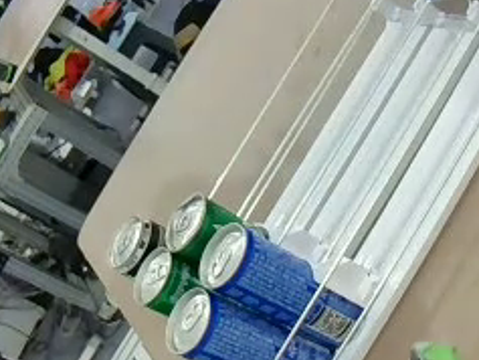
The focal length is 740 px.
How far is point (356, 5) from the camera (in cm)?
84.6
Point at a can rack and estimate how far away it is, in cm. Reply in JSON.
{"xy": [409, 114], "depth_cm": 66.5}
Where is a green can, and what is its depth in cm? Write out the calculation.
Pixel: (166, 280)
Edge pixels: (141, 303), (182, 261)
Size in the image = sqrt((182 - 141)^2 + (303 - 261)^2) = 59 px
Real size ≈ 4.9 cm
Distance = focal length * real size / size in the image = 740 * 4.9 / 59 = 61.5 cm
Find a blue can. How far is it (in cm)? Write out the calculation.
Pixel: (247, 270)
Edge pixels: (263, 315), (297, 257)
Size in the image = sqrt((297 - 263)^2 + (315 - 257)^2) = 67 px
Real size ≈ 5.0 cm
Distance = focal length * real size / size in the image = 740 * 5.0 / 67 = 55.2 cm
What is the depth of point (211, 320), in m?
0.511
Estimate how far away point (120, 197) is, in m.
1.107
